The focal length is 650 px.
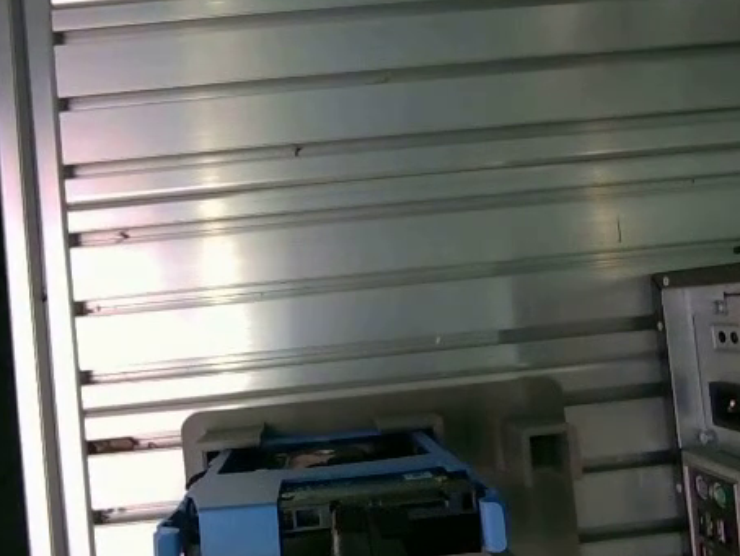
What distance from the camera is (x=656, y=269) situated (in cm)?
39.2

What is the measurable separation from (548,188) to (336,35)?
155 mm

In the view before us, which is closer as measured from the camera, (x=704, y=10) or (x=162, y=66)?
(x=162, y=66)

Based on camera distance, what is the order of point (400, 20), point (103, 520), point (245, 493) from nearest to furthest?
point (245, 493) → point (103, 520) → point (400, 20)

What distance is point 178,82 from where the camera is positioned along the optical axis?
0.38 m

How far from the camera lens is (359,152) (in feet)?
1.25

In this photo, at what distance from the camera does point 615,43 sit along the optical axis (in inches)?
15.68

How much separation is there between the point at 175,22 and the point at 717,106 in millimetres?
329

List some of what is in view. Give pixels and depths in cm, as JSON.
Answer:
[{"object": "blue-framed disk", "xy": [330, 494], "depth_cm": 22.5}, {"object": "grey holder", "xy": [533, 434], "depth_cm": 33.4}, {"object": "ribbed metal tabletop", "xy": [427, 165], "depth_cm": 38.5}]

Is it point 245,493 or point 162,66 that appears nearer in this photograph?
point 245,493

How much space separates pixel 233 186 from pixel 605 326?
0.23 meters

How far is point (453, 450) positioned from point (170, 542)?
0.664 feet

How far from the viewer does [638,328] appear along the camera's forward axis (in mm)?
389

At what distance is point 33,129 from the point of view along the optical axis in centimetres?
36.6

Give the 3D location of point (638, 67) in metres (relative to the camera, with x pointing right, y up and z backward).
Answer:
(0.161, 0.126, -0.399)

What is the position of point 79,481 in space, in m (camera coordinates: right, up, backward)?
(-0.166, -0.116, -0.355)

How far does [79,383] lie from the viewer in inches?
14.15

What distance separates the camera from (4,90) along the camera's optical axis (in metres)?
0.36
